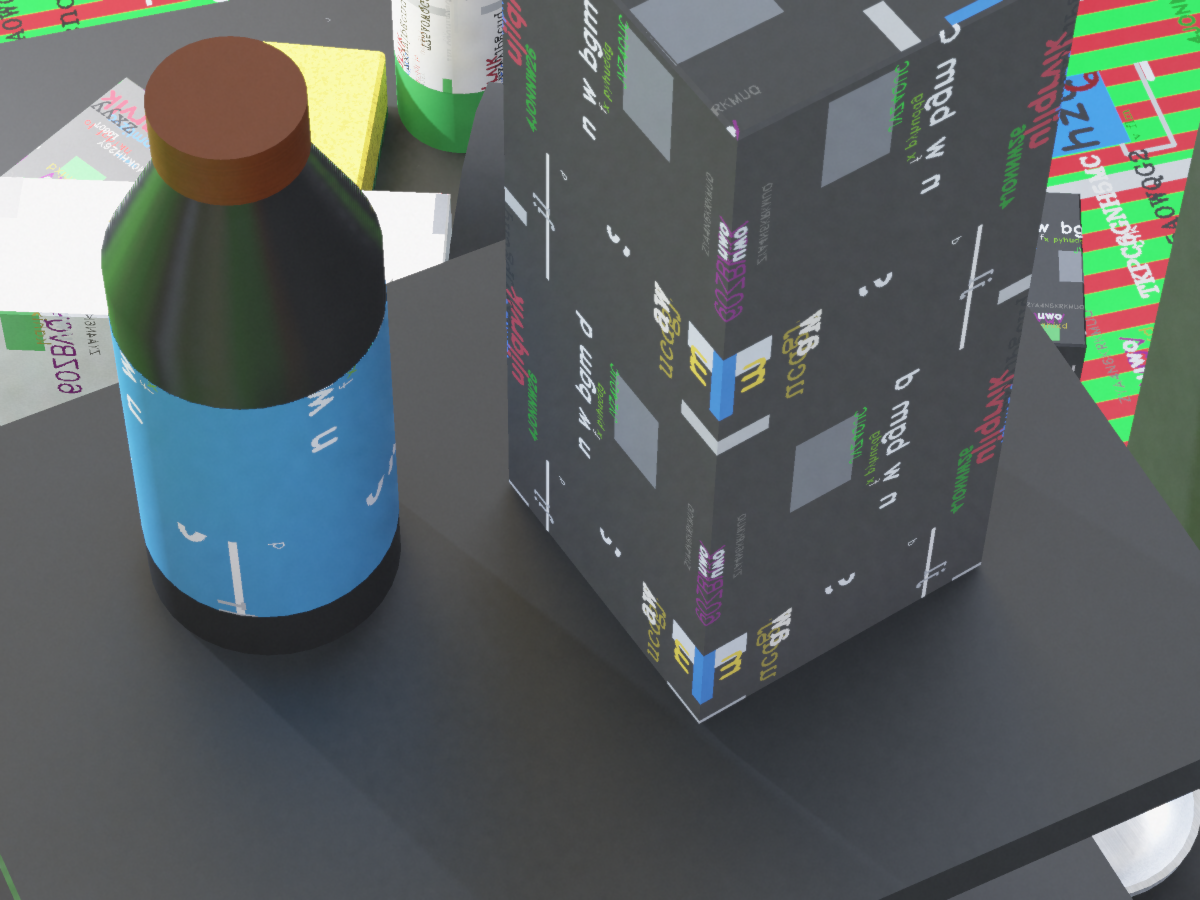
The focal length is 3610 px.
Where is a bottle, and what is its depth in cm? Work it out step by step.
Pixel: (253, 359)
Endpoints: (114, 354), (388, 336)
Size in the image = √((388 - 114)² + (354 - 336)²) = 275 px
Physical size ≈ 5.4 cm
Depth = focal length × physical size / size in the image = 3610 × 5.4 / 275 = 70.9 cm
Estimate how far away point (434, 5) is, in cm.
153.8
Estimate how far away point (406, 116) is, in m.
1.614
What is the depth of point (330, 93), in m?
1.579
